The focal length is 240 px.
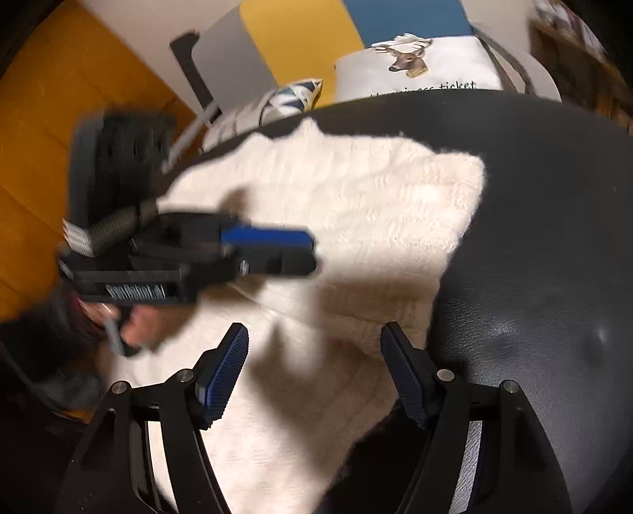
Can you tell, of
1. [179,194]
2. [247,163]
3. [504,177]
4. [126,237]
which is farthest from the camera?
[179,194]

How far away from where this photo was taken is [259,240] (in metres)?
0.16

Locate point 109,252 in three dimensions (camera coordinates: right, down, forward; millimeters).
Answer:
(-112, -7, 100)

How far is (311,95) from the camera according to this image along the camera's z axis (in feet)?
2.36

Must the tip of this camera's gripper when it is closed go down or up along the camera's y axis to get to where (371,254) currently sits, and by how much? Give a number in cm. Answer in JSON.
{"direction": "up", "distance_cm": 4.3}

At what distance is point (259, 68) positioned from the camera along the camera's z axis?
2.320 feet

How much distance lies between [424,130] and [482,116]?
0.260ft

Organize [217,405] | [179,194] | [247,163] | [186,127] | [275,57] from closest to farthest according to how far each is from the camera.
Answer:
[217,405] → [247,163] → [179,194] → [275,57] → [186,127]

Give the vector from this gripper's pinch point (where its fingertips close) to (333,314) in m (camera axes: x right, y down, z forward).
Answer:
(0.013, -0.004, 0.025)

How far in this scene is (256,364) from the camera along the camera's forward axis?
166 millimetres

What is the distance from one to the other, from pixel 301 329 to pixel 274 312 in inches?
1.10

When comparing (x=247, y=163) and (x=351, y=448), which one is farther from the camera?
(x=247, y=163)

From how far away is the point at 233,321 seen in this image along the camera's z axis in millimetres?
196

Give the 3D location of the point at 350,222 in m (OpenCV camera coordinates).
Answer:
(0.029, -0.032, 0.184)

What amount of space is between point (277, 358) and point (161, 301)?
0.09 meters

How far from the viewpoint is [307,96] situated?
27.81 inches

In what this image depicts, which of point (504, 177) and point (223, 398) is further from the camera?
point (504, 177)

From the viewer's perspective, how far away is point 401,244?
0.15 meters

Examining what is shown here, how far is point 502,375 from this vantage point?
0.338 feet

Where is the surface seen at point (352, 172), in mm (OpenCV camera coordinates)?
(37, -84, 210)

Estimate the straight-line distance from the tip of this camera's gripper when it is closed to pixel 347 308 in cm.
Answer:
3.3

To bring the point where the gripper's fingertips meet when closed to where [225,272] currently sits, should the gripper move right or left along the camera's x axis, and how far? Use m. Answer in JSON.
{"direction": "left", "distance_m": 0.050}

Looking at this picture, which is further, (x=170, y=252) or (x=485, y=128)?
(x=485, y=128)

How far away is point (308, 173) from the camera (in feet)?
0.78

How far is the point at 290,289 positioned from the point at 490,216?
6.45 inches

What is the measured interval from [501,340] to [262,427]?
0.17m

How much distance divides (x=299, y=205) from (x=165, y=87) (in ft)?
5.78
